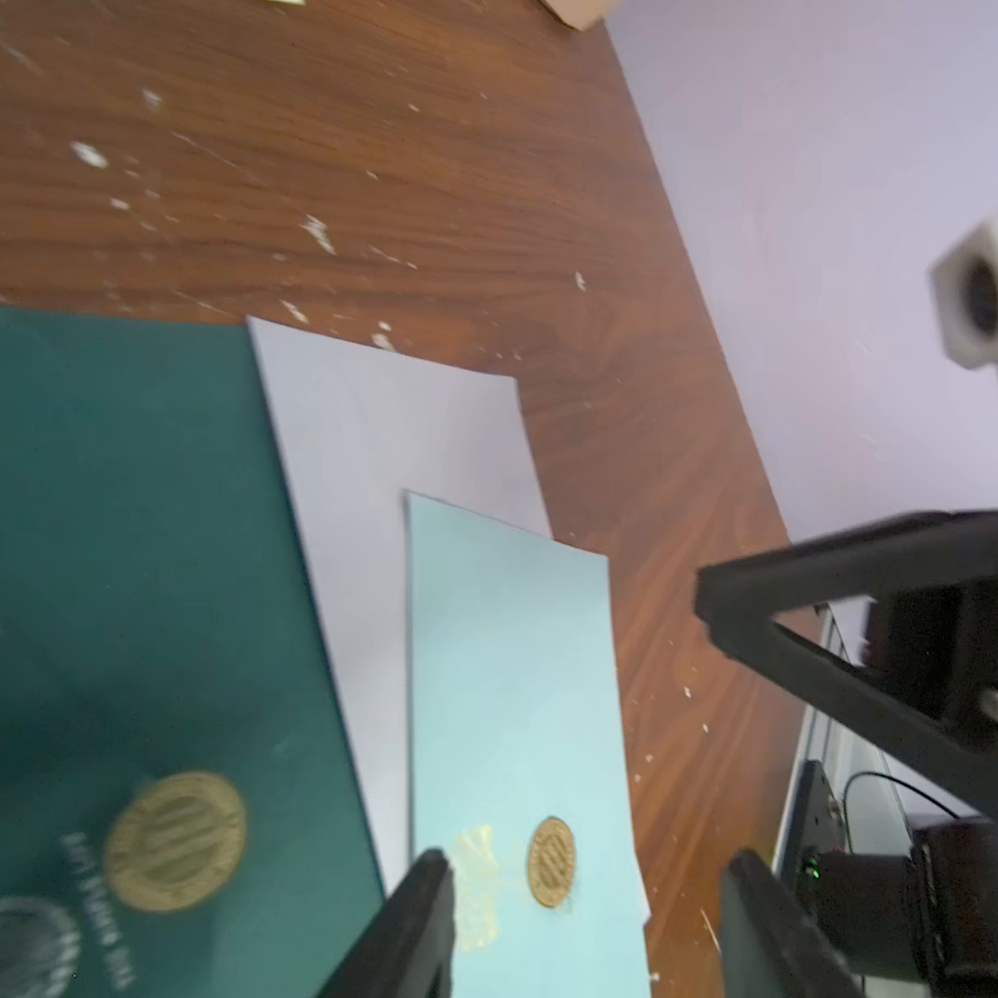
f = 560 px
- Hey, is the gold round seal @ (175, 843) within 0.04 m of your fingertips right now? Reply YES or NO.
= NO
